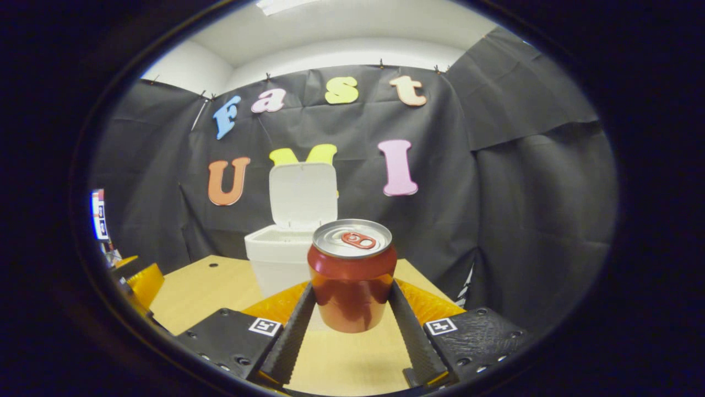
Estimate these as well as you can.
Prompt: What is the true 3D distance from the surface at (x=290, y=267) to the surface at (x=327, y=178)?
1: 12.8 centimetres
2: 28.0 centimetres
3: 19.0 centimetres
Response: 2

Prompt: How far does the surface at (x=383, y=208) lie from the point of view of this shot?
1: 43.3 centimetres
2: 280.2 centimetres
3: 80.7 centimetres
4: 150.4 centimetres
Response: 3

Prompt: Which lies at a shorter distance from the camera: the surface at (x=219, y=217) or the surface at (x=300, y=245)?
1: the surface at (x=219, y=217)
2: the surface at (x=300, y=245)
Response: 2

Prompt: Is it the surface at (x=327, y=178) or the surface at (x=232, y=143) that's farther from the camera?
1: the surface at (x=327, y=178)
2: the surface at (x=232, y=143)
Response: 2

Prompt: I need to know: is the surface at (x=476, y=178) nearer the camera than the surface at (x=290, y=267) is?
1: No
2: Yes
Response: 1

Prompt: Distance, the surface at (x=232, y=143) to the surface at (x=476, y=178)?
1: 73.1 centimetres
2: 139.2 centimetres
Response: 2

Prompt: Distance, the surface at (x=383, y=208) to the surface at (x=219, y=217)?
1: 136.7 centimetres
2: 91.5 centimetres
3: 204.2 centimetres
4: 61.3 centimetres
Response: 2

